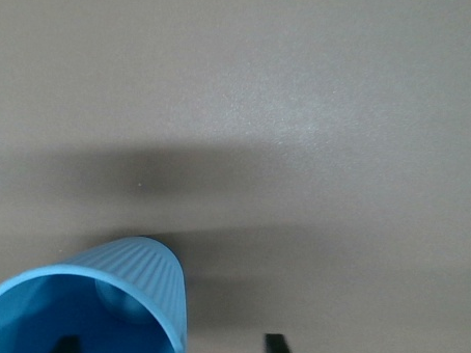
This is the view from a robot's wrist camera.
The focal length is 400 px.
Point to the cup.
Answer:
column 87, row 331
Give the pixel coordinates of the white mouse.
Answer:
No white mouse in this image.
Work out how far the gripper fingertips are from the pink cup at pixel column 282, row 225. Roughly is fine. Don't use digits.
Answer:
Pink cup not visible.
